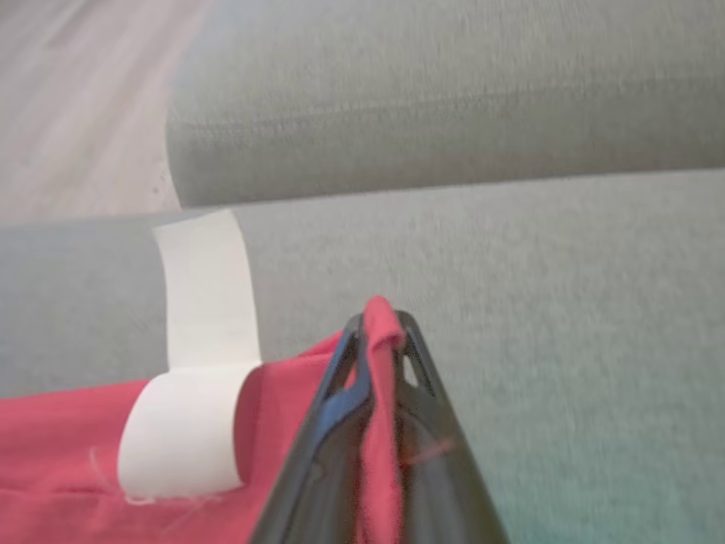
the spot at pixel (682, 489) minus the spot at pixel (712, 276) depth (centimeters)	-4
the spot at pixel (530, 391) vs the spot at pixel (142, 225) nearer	spot at pixel (530, 391)
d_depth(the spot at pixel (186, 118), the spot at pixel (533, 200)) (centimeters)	16
